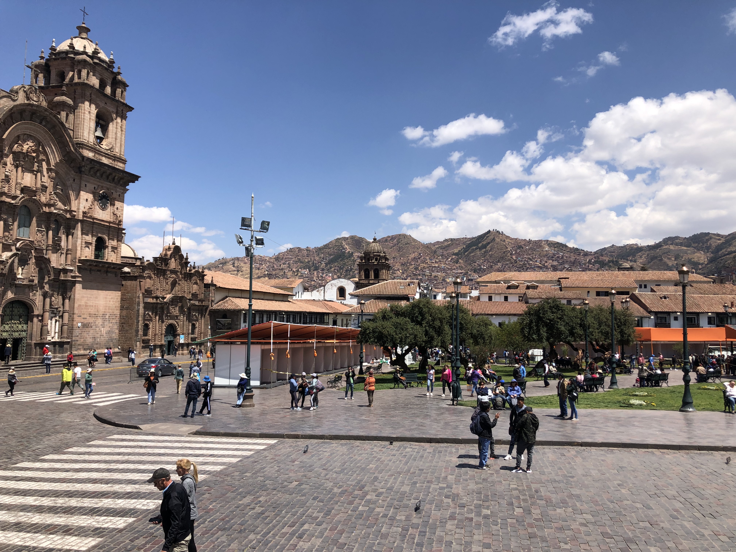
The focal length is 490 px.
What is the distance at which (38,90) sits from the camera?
125 feet

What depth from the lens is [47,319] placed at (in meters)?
38.4

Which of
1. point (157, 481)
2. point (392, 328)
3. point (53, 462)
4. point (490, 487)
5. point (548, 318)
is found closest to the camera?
point (157, 481)

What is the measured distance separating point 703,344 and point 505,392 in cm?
4151

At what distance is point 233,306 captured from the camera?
200 feet

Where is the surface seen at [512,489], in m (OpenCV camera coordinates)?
(2.71, 4.00, 9.15)

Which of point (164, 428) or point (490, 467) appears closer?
point (490, 467)

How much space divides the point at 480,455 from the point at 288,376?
66.7ft

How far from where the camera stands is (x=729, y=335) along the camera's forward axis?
38406 millimetres

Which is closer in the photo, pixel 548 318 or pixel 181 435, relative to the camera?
pixel 181 435

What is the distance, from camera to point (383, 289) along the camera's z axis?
66250 millimetres

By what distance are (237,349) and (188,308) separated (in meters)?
33.3

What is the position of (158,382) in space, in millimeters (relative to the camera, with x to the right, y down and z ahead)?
(-10243, 5199, 23844)

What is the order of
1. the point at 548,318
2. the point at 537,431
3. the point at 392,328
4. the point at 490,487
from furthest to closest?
the point at 548,318 > the point at 392,328 > the point at 537,431 > the point at 490,487

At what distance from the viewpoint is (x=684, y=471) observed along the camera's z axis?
10.4 m

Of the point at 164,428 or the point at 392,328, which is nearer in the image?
the point at 164,428

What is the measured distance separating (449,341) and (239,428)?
19.7 metres

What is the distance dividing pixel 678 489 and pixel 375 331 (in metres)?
23.2

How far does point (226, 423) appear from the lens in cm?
1586

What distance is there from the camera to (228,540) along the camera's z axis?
6.95 m

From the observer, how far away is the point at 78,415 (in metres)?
17.8

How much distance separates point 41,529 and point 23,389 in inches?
865

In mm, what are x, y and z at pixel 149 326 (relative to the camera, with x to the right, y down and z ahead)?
(-22665, 5187, 50562)
